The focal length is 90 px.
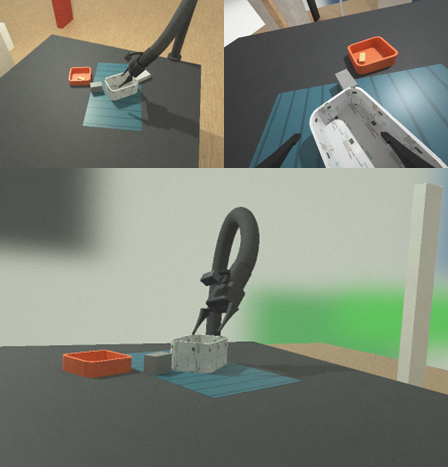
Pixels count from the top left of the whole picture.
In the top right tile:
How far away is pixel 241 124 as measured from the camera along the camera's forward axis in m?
0.278

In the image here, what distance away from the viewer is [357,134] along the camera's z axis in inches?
7.47

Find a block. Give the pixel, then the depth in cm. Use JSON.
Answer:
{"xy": [345, 79], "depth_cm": 23.0}

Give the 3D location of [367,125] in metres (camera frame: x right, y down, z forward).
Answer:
(0.066, 0.087, 0.196)

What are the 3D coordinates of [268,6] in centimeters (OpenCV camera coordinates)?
(-80.0, -91.8, 109.7)

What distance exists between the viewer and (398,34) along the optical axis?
0.362 m

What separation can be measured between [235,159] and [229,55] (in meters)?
0.820

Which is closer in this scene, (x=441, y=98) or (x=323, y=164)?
(x=323, y=164)

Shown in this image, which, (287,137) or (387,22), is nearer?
(287,137)

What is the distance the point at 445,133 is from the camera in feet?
0.533

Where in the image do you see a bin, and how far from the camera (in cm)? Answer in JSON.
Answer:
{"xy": [359, 133], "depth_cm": 19.0}

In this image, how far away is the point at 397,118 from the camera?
0.634 feet

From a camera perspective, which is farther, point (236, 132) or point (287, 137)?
point (236, 132)

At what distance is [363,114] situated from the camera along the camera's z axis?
0.210 m

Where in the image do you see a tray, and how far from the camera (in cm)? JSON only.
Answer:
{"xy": [373, 53], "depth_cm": 32.6}

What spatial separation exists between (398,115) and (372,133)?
0.223 ft

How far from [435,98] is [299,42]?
61.5cm

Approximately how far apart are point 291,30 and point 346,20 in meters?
0.425

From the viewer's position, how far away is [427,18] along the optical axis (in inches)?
15.00

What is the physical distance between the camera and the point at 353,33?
17.85 inches
